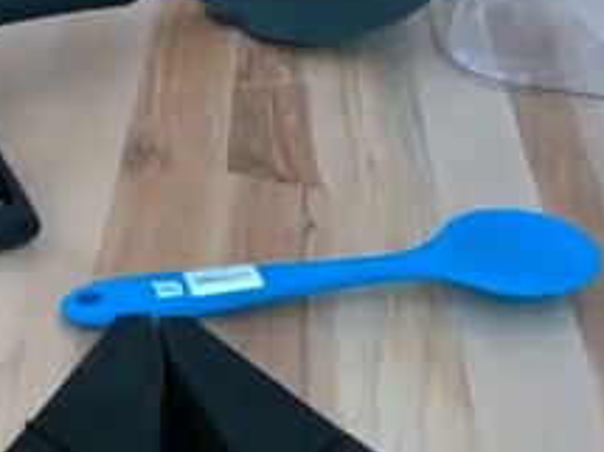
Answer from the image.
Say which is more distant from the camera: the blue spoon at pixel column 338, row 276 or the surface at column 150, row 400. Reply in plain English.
Between the blue spoon at pixel column 338, row 276 and the surface at column 150, row 400, the more distant from the lens is the blue spoon at pixel column 338, row 276.
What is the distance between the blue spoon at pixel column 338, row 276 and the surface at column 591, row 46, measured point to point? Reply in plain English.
The real-world distance between the blue spoon at pixel column 338, row 276 and the surface at column 591, row 46 is approximately 257 millimeters.
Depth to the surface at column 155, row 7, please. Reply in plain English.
The surface at column 155, row 7 has a depth from the camera of 473 millimeters.
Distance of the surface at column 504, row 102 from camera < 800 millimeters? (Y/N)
Y
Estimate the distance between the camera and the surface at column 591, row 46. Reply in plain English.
Relative to the camera, the surface at column 591, row 46 sits at a depth of 524 millimeters.
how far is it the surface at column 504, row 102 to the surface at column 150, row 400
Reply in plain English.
The real-world distance between the surface at column 504, row 102 and the surface at column 150, row 400 is approximately 412 millimeters.
